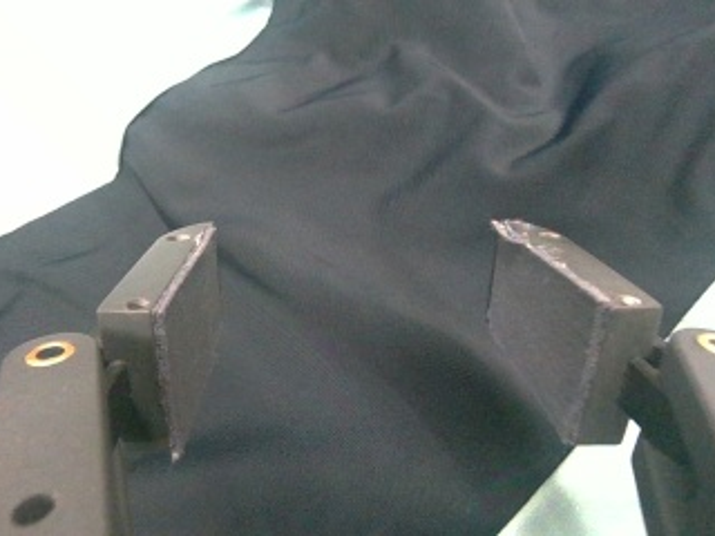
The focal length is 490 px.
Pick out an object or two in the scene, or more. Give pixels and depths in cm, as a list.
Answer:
- black cloth (385, 146): 16.9 cm

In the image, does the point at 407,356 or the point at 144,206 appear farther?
the point at 144,206

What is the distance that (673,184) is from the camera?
13.7 cm

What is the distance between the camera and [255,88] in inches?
7.32

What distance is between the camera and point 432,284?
14.9cm

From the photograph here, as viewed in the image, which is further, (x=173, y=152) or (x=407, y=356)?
(x=173, y=152)

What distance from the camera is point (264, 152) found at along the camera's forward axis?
177 millimetres

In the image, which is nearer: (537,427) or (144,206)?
(537,427)

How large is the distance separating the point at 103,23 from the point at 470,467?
0.983 ft

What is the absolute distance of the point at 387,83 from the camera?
17.8 cm

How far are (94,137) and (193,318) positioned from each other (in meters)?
0.184

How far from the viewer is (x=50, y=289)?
183 mm

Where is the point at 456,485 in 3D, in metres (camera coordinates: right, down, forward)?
(0.026, 0.058, 0.131)

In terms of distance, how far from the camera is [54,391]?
6.4 cm

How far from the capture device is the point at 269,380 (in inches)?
6.01

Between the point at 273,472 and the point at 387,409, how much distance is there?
0.038 m

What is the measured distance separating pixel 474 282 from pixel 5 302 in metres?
0.180

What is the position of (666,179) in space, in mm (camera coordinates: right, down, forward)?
(84, -24, 138)
